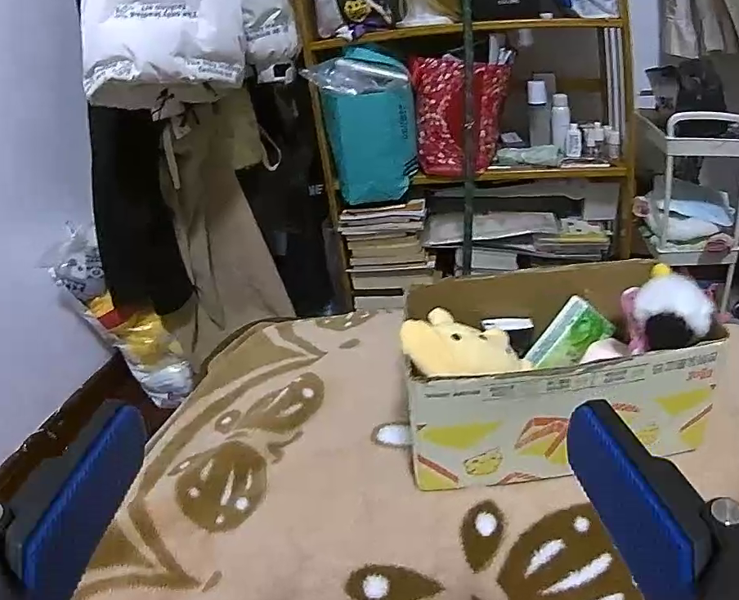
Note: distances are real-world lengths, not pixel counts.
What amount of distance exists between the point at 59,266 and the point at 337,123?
68.7cm

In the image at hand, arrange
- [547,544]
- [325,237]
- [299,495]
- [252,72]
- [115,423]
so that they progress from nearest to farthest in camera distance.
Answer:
[115,423] < [547,544] < [299,495] < [252,72] < [325,237]

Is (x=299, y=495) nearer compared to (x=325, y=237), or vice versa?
(x=299, y=495)

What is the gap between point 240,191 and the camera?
3.510ft

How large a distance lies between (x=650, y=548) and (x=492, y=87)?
3.385 ft

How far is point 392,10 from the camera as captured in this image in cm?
98.4

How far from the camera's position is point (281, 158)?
118.3 cm

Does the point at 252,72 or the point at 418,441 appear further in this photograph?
the point at 252,72

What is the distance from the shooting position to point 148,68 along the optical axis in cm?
64.1

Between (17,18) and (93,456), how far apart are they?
124.3 centimetres

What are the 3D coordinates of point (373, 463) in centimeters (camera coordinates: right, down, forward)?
(0.4, 13.5, 40.4)

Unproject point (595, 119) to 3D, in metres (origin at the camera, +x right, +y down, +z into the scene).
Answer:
(0.583, -0.449, 1.139)

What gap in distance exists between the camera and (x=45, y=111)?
94.3cm

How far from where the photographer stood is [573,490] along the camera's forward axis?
345 millimetres

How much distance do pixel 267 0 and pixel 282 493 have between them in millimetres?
855

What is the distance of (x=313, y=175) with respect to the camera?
1212 mm

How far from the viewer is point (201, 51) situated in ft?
2.294

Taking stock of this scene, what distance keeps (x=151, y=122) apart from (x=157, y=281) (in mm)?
341

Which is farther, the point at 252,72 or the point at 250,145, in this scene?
the point at 250,145

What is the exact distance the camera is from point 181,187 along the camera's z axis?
997 mm

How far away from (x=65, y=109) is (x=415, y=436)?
1150 millimetres

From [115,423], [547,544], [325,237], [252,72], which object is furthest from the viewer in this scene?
[325,237]

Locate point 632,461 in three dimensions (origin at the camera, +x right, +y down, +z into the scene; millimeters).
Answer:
(50, 32, 84)
